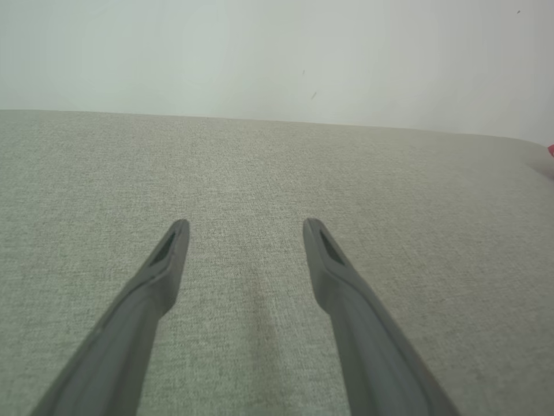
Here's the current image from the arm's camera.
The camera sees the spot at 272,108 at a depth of fifty-three centimetres.
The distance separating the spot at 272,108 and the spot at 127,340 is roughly fifty-one centimetres.
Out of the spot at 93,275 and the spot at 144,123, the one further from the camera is the spot at 144,123.
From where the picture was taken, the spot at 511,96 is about sixty-seven centimetres away.
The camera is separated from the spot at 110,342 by six centimetres.
